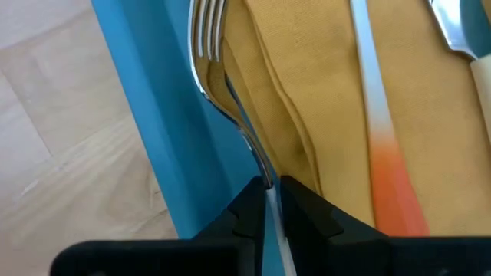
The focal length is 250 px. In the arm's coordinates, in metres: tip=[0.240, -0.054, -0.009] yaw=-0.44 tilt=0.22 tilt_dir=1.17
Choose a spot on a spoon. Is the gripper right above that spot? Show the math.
Spoon: at (459, 27)
Where the gripper would land: (270, 182)
Error right in the picture ≈ 0.078 m
Error up in the picture ≈ 0.066 m
Picture right, in the arm's axes = (cos(yaw), sin(yaw)) = (cos(-0.44), sin(-0.44)) = (0.905, -0.426)
Picture up, in the arm's axes = (-sin(yaw), cos(yaw)) = (0.426, 0.905)
Move = error right × picture right + error up × picture up = 0.078 × (0.905, -0.426) + 0.066 × (0.426, 0.905) = (0.099, 0.027) m
Goal = tip + move = (0.240, -0.054) + (0.099, 0.027) = (0.339, -0.027) m
Length of the move = √(0.099² + 0.027²) = 0.103 m
Lined up (within 0.02 m)? 0.103 ≥ 0.02, so no
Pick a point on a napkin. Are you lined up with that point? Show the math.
Napkin: at (322, 100)
Where the gripper would land: (270, 182)
Error right in the picture ≈ 0.022 m
Error up in the picture ≈ 0.036 m
Picture right, in the arm's axes = (cos(yaw), sin(yaw)) = (cos(-0.44), sin(-0.44)) = (0.905, -0.426)
Picture up, in the arm's axes = (-sin(yaw), cos(yaw)) = (0.426, 0.905)
Move = error right × picture right + error up × picture up = 0.022 × (0.905, -0.426) + 0.036 × (0.426, 0.905) = (0.035, 0.023) m
Goal = tip + move = (0.240, -0.054) + (0.035, 0.023) = (0.275, -0.031) m
Length of the move = √(0.035² + 0.023²) = 0.042 m
Lined up (within 0.02 m)? 0.042 ≥ 0.02, so no
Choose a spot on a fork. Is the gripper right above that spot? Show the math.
Fork: at (222, 84)
Where the gripper would land: (270, 182)
Error right in the picture ≈ -0.020 m
Error up in the picture ≈ 0.043 m
Picture right, in the arm's axes = (cos(yaw), sin(yaw)) = (cos(-0.44), sin(-0.44)) = (0.905, -0.426)
Picture up, in the arm's axes = (-sin(yaw), cos(yaw)) = (0.426, 0.905)
Move = error right × picture right + error up × picture up = -0.020 × (0.905, -0.426) + 0.043 × (0.426, 0.905) = (0.000, 0.047) m
Goal = tip + move = (0.240, -0.054) + (0.000, 0.047) = (0.240, -0.007) m
Length of the move = √(0.000² + 0.047²) = 0.047 m
Lined up (within 0.02 m)? 0.047 ≥ 0.02, so no
